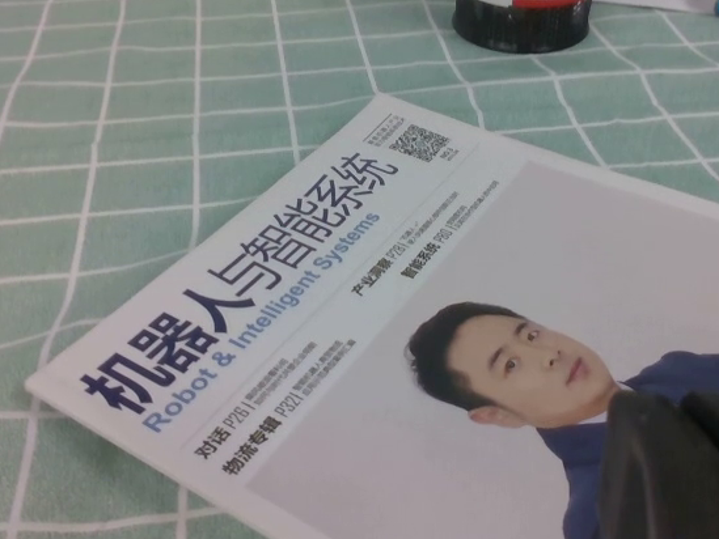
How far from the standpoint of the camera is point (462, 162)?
0.358m

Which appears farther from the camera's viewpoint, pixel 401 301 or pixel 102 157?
pixel 102 157

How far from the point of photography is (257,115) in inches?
16.46

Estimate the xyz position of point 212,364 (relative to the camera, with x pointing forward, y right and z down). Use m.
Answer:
(0.272, -0.050, 0.033)

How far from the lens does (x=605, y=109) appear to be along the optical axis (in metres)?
0.420

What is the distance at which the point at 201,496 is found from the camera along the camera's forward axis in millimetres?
236

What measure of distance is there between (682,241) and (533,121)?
121 millimetres

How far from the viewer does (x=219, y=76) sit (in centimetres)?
45.2

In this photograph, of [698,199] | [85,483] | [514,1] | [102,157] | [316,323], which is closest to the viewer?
[85,483]

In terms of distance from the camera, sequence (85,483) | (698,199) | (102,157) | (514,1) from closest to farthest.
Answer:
(85,483)
(698,199)
(102,157)
(514,1)

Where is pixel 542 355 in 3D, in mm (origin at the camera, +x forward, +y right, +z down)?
(271, 63, 29)

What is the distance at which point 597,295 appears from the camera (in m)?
0.293

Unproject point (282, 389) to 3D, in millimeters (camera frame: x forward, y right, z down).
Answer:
(263, -26, 40)

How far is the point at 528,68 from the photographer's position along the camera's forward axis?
455mm

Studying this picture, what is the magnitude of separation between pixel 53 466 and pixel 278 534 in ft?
0.258

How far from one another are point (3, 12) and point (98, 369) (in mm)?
345

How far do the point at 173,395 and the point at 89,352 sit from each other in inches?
1.51

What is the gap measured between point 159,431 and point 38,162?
0.629 feet

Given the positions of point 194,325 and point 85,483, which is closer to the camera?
point 85,483

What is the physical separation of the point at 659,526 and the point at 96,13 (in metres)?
0.514

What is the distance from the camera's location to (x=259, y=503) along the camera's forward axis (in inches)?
9.17

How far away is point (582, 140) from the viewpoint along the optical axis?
1.299ft

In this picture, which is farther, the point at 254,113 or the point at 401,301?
the point at 254,113
